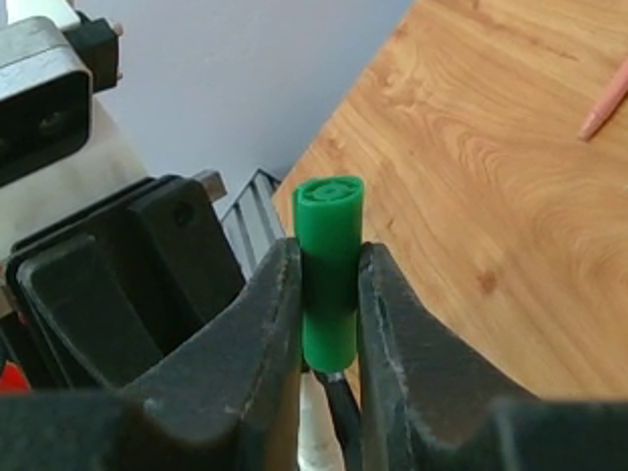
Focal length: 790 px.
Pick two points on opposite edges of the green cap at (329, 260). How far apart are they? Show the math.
True span ≈ 3.6 cm
Endpoints: (329, 178), (329, 371)
Apparent span = 371 - 178 = 193 px
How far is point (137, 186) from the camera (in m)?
0.248
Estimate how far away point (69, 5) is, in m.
0.231
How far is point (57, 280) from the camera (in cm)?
21.1
